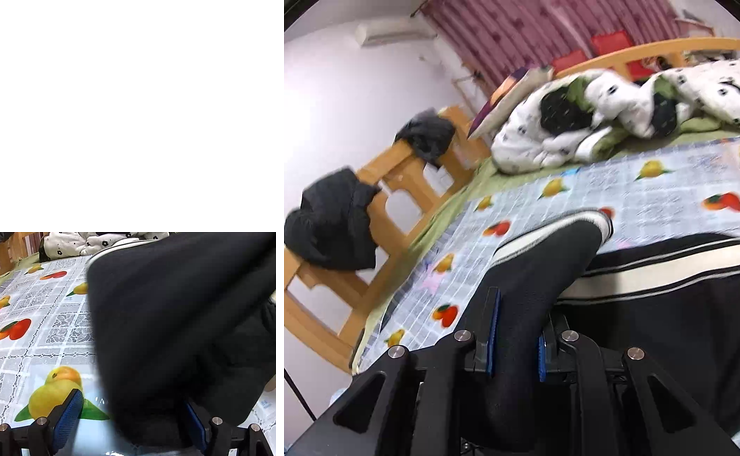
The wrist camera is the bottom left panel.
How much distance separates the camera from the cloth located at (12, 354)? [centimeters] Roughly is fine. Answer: around 14 cm
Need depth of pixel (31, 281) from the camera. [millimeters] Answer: around 324 mm
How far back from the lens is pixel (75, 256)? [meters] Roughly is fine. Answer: around 0.54 m
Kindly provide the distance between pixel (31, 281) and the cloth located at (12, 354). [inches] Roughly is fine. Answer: around 12 in
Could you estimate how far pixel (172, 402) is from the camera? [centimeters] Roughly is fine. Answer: around 10 cm
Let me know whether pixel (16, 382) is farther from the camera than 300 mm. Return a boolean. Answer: false
